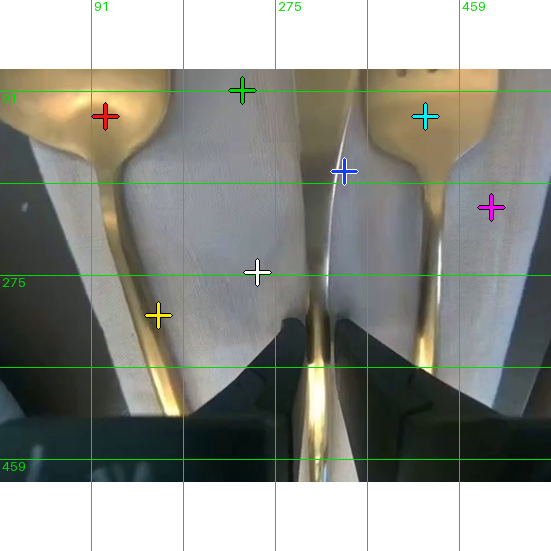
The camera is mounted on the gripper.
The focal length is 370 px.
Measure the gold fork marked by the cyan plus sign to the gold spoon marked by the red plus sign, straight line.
Roughly 6.8cm.
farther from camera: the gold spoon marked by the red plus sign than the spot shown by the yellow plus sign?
No.
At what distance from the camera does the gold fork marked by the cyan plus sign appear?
Roughly 7.7cm.
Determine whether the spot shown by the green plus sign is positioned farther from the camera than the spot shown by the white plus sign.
No.
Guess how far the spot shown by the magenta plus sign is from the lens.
Roughly 8.7cm.
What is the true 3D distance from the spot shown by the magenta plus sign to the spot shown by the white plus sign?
Roughly 5.9cm.
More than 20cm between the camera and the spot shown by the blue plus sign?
No.
